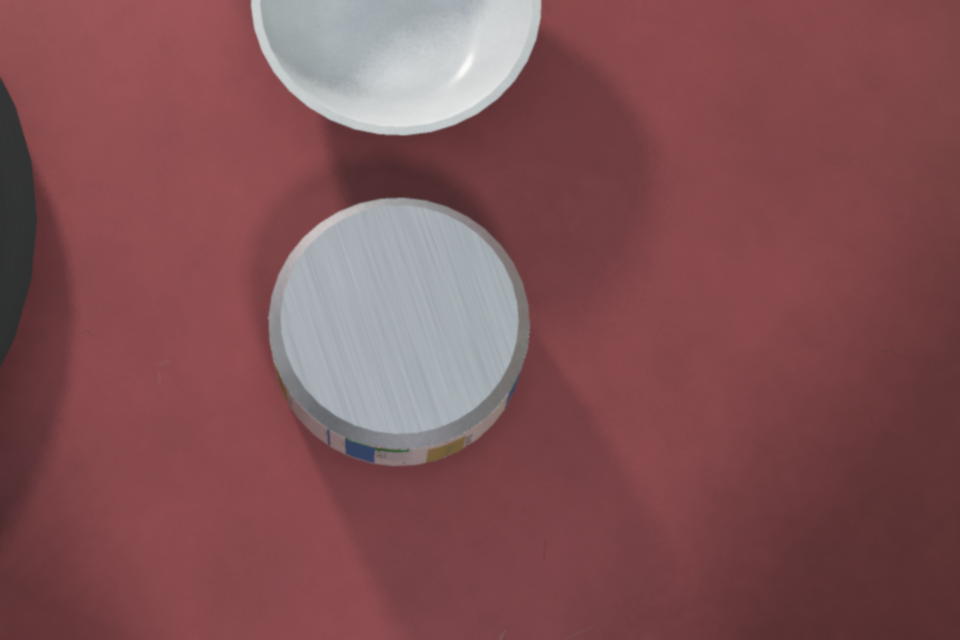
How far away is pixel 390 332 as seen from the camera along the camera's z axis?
65.2cm

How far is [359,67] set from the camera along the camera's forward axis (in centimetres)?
71.0

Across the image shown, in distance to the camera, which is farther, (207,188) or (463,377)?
(207,188)

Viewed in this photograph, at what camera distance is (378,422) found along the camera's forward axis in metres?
0.64

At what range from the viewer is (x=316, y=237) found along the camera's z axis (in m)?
0.66

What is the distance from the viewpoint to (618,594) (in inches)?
26.30

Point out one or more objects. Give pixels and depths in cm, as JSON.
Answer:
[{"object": "can", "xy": [398, 331], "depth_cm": 65.2}]

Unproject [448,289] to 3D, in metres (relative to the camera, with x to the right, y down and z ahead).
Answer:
(-0.010, -0.010, 0.657)

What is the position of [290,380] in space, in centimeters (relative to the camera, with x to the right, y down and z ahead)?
(-6.1, 1.9, 64.8)

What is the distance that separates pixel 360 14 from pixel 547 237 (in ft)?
0.34

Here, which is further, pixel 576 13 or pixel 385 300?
pixel 576 13

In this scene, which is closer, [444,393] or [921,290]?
[444,393]

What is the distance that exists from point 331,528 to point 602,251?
0.13 meters

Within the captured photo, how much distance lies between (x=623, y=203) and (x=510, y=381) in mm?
90

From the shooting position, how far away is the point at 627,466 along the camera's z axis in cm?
68.0

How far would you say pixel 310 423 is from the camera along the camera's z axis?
2.164 feet

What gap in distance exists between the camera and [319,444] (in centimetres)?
67.6

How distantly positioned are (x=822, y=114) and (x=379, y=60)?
0.521 feet
